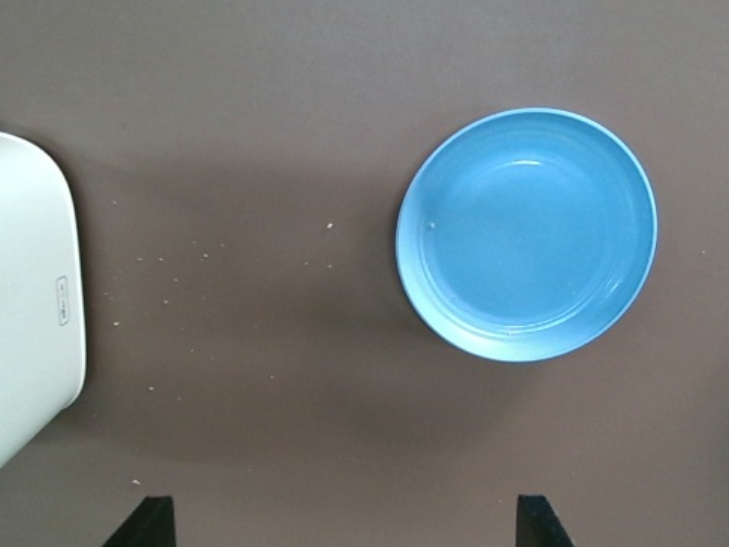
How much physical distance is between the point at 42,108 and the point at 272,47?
178 mm

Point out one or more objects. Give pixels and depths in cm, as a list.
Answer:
- blue plate (526, 236): 45.4 cm

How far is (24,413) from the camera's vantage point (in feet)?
1.313

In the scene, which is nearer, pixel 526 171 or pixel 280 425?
pixel 526 171

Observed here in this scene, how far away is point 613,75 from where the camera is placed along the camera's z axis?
0.422 meters

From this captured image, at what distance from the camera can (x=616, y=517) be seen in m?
0.537

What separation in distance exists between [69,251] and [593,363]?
0.433 m

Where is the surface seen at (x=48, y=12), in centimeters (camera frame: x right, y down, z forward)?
(-22.3, -18.4, 41.8)

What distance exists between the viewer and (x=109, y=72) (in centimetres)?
42.9

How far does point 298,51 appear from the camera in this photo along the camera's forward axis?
1.385 feet

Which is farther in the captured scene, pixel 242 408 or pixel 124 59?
pixel 242 408

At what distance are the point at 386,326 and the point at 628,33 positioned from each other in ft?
0.940

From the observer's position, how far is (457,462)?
1.713ft

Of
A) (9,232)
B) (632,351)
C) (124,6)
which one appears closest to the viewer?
(9,232)

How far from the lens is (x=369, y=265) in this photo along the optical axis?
1.537ft

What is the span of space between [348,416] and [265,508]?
12.8cm

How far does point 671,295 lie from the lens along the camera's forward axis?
471 mm

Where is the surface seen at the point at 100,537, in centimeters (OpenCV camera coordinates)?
(-25.3, 25.3, 55.4)
